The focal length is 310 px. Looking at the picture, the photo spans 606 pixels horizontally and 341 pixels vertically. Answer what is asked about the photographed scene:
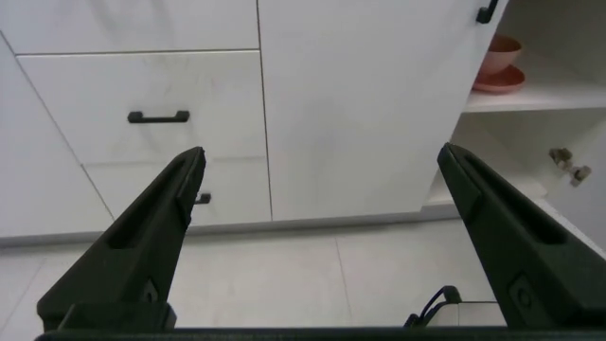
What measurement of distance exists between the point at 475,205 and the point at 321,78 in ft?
1.50

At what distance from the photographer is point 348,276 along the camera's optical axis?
77.7cm

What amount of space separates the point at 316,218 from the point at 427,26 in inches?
18.61

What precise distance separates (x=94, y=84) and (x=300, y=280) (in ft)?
1.93

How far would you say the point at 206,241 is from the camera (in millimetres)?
826

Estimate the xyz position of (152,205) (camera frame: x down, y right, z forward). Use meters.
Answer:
(0.009, -0.046, 0.095)

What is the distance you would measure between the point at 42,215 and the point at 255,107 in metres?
0.55

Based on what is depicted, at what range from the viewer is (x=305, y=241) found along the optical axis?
0.84 m

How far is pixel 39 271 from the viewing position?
0.76 meters

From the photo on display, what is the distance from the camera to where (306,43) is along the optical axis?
48.5 centimetres

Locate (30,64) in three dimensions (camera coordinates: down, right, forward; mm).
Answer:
(-172, -418, 474)

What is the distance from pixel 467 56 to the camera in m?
0.53

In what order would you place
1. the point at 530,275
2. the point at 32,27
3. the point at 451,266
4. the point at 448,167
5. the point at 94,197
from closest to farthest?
1. the point at 530,275
2. the point at 448,167
3. the point at 32,27
4. the point at 94,197
5. the point at 451,266

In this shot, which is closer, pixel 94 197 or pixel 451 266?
pixel 94 197

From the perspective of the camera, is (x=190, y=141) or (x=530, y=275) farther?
(x=190, y=141)

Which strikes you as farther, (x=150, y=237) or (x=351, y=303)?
(x=351, y=303)

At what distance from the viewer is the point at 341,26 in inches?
18.63

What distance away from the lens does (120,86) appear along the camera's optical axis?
0.51 metres

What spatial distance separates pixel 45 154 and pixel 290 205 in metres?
0.49

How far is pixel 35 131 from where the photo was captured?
54.8 cm

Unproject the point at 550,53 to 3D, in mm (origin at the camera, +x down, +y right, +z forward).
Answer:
(-325, 655, 813)

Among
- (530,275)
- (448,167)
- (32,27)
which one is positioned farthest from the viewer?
(32,27)

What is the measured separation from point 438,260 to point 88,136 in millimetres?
842
